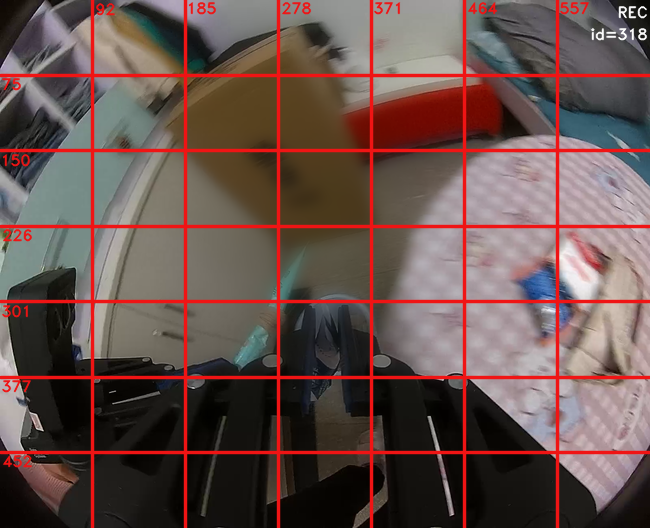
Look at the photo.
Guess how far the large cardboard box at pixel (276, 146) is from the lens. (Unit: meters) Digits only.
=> 0.680
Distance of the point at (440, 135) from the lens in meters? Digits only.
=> 1.024
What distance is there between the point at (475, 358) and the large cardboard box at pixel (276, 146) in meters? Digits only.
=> 0.697
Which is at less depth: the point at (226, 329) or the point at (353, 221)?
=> point at (226, 329)
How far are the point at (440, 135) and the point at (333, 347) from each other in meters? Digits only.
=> 1.216
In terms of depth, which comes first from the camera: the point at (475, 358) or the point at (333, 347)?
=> point at (333, 347)
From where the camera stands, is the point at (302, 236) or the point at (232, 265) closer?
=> point at (232, 265)
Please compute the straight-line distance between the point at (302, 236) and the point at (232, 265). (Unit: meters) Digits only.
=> 0.394
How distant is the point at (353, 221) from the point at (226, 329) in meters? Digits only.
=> 0.654
